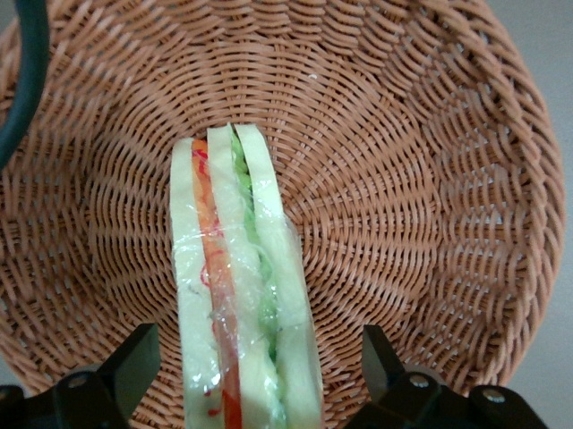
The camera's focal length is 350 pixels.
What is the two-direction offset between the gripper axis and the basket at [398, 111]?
7cm right, then 11cm up.
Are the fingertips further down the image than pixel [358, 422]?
No.
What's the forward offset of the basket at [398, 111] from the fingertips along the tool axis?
Roughly 5cm.
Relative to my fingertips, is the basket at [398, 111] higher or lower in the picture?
Higher.
